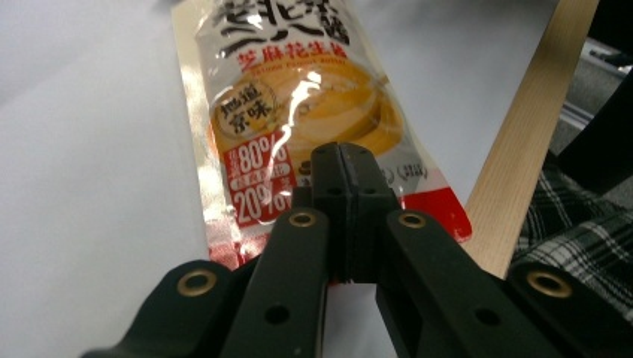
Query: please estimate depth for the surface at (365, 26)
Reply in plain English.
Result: Relative to the camera, the surface at (365, 26) sits at a depth of 6.9 inches.
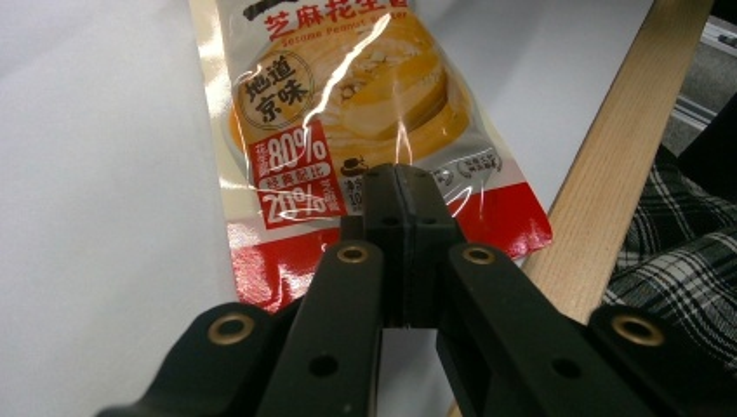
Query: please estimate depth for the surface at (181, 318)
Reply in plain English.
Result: Relative to the camera, the surface at (181, 318) sits at a depth of 3.9 inches.
